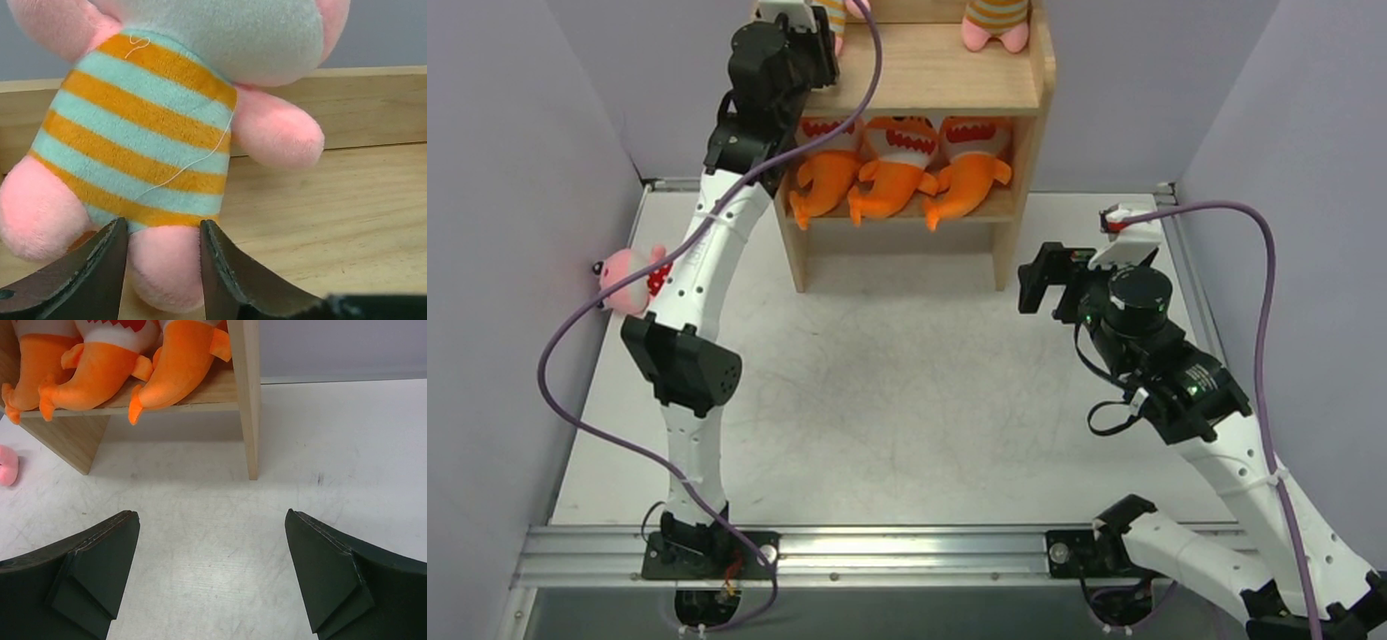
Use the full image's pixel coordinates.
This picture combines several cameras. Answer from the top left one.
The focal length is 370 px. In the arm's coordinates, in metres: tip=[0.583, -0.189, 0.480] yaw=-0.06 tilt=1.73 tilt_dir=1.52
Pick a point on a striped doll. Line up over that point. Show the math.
Striped doll: pixel (150, 124)
Where the gripper would land: (164, 226)
Gap right in the image ≈ -0.008 m
Gap up in the image ≈ 0.014 m
Image right, in the arm's axes = (cos(yaw), sin(yaw)) = (cos(-0.06), sin(-0.06)) = (0.998, -0.060)
Image up, in the arm's axes = (-sin(yaw), cos(yaw)) = (0.060, 0.998)
Move = gap right · image right + gap up · image up = -0.008 · (0.998, -0.060) + 0.014 · (0.060, 0.998) = (-0.007, 0.014) m
Target = tip + move = (0.583, -0.189) + (-0.007, 0.014) = (0.576, -0.175) m
Distance to move = √((-0.007)² + 0.014²) = 0.016 m
Lined up before moving (within 0.02 m)? 0.016 < 0.02, so yes
